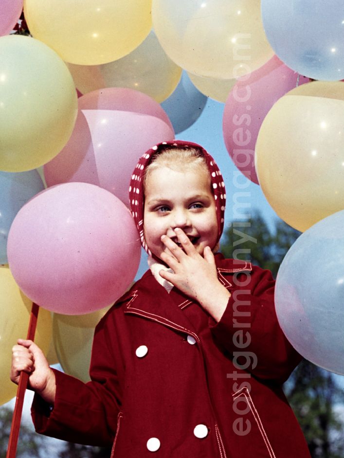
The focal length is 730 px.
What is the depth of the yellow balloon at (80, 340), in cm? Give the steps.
Endpoints: (83, 315), (83, 382)
True span ~ 22.1 cm
Span in pixels = 382 - 315 = 67 px
Depth = focal length * true span / span in pixels = 730 * 22.1 / 67 = 240.8 cm
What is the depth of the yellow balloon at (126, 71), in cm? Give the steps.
Endpoints: (79, 92), (169, 58)
True span ~ 33.6 cm
Span in pixels = sqrt((169 - 79)**2 + (92 - 58)**2) = 96 px
Depth = focal length * true span / span in pixels = 730 * 33.6 / 96 = 255.5 cm
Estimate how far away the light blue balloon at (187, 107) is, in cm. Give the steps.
Endpoints: (202, 93), (174, 133)
True span ~ 20.0 cm
Span in pixels = sqrt((202 - 174)**2 + (133 - 93)**2) = 49 px
Depth = focal length * true span / span in pixels = 730 * 20.0 / 49 = 298.0 cm
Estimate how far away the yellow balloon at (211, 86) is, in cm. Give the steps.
Endpoints: (186, 74), (235, 80)
True span ~ 17.6 cm
Span in pixels = sqrt((235 - 186)**2 + (80 - 74)**2) = 49 px
Depth = focal length * true span / span in pixels = 730 * 17.6 / 49 = 262.2 cm
